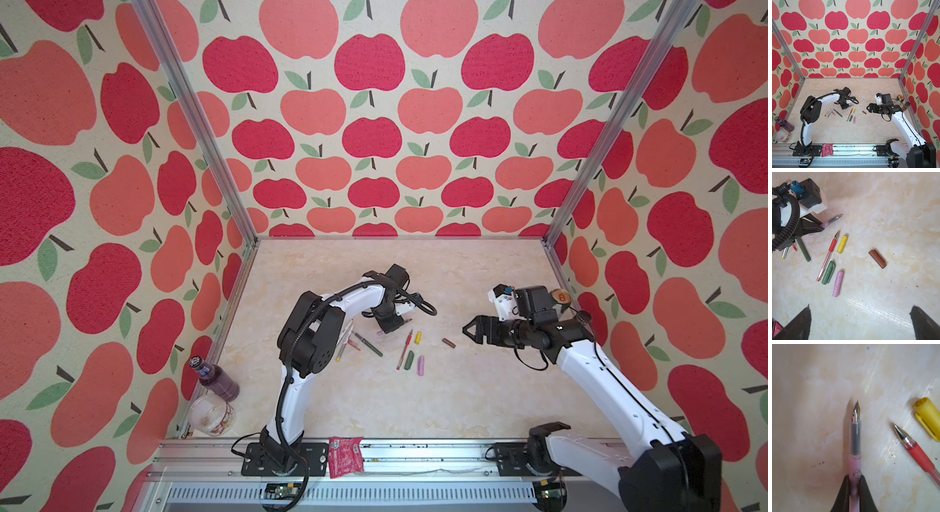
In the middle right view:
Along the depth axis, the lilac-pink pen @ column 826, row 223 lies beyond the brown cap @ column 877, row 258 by 7.9cm.
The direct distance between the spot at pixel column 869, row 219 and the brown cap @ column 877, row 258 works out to 8.3cm.
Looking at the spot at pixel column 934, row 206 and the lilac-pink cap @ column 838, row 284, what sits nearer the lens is the spot at pixel column 934, row 206.
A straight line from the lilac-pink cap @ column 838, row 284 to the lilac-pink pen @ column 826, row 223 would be 14.9cm long.
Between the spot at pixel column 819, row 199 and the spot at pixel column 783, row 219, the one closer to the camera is the spot at pixel column 819, row 199.
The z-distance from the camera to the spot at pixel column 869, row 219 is 24.9cm.
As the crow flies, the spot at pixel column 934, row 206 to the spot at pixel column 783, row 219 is 27.1cm.
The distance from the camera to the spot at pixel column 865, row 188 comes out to 25.4cm.
